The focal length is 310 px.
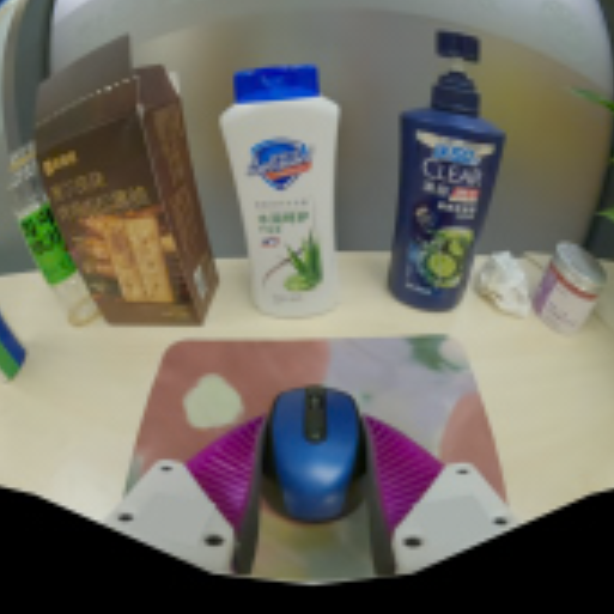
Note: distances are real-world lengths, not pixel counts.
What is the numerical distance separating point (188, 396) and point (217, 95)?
1.139 ft

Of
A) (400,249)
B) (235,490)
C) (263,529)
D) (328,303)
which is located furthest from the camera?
(328,303)

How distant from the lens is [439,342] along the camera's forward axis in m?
0.245

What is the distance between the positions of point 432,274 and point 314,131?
0.148 metres

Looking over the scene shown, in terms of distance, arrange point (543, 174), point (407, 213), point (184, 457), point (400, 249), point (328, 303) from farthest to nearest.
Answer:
1. point (543, 174)
2. point (328, 303)
3. point (400, 249)
4. point (407, 213)
5. point (184, 457)

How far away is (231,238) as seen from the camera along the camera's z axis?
467 millimetres

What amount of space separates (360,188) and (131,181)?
30.5 centimetres

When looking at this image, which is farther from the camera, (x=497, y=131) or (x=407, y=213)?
(x=407, y=213)

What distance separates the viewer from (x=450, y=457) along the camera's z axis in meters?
0.174

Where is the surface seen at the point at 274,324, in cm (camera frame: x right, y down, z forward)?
(-2.9, 1.6, 27.7)

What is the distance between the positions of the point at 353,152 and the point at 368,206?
0.272ft

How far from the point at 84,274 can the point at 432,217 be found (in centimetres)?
30.5

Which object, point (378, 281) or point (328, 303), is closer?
point (328, 303)

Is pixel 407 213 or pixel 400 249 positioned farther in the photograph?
pixel 400 249

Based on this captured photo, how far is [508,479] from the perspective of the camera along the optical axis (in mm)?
155

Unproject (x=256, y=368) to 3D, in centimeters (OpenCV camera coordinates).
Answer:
(-3.9, 4.8, 24.0)

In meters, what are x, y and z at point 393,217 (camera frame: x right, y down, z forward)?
(0.124, -0.129, 0.429)

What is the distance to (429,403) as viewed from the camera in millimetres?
206

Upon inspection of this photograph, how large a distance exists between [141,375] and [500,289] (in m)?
0.339

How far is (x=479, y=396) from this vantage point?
0.205 m

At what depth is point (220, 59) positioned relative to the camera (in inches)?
11.06

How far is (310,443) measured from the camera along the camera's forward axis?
0.404ft

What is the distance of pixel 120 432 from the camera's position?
0.200m
